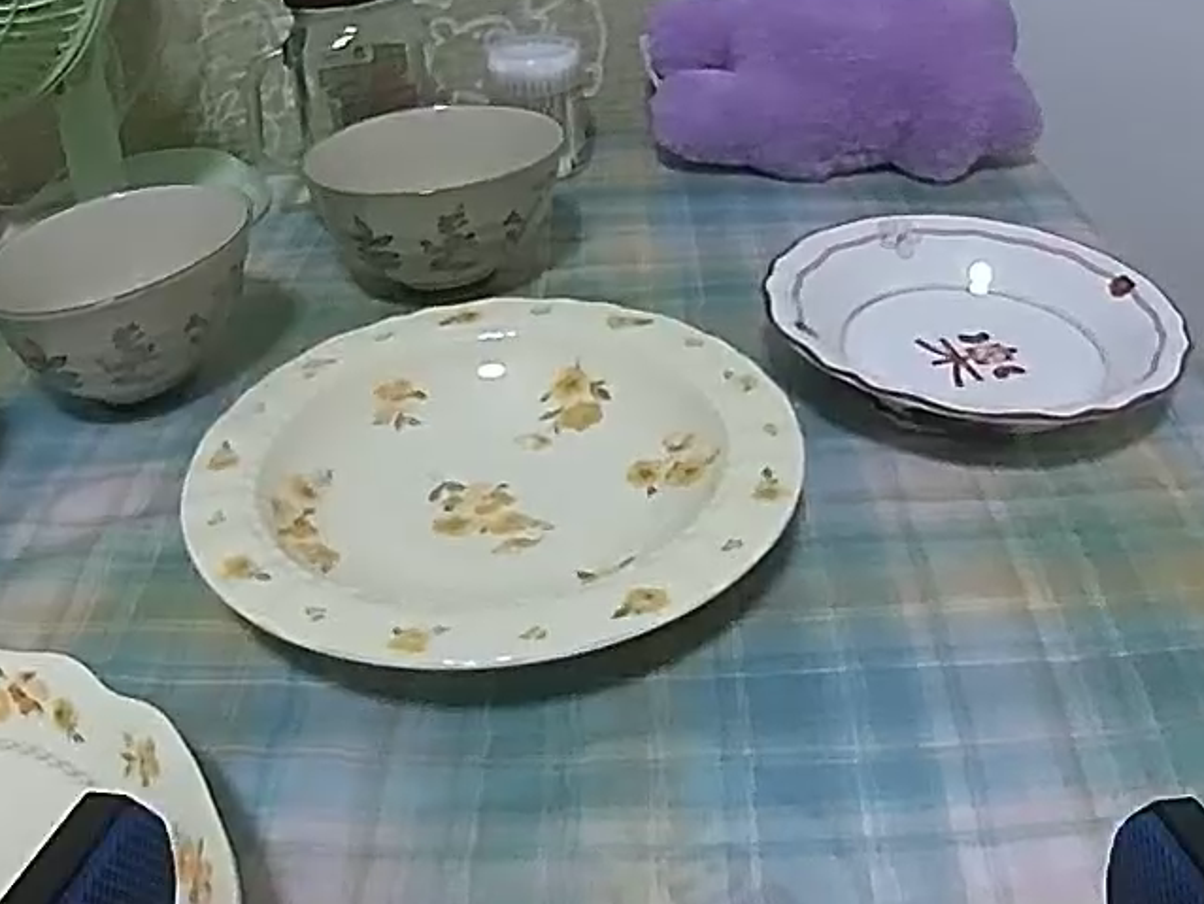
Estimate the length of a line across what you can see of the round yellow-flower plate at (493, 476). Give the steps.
True span ≈ 20.5 cm
Opposite edges: (181, 534), (802, 437)
Span in the image = √((802 − 181)² + (534 − 437)²) = 629 px
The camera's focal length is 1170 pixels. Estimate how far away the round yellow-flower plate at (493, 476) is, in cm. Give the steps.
Distance from the camera = focal length × true span / span in the image = 1170 × 20.5 / 629 = 38.1 cm
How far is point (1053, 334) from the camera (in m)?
0.488
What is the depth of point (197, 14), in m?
0.672
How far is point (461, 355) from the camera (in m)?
0.451
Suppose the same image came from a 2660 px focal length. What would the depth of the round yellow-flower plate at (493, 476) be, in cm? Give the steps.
Distance from the camera = focal length × true span / span in the image = 2660 × 20.5 / 629 = 86.7 cm
